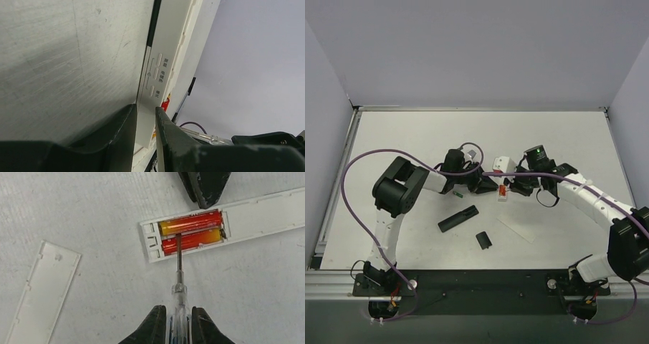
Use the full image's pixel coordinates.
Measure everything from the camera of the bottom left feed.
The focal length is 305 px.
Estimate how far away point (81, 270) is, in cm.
22.6
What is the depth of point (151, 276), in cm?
23.7
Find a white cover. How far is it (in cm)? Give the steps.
Pixel: (39, 301)
Opposite edges: (20, 300), (58, 314)
Span in the image = √((58 - 20)² + (314 - 300)²) = 40 px
Real span ≈ 2.9 cm
Depth = focal length · real span / span in the image = 305 · 2.9 / 40 = 22.1 cm
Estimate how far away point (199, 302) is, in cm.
25.0
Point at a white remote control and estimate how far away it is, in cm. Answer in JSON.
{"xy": [278, 216], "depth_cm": 24.8}
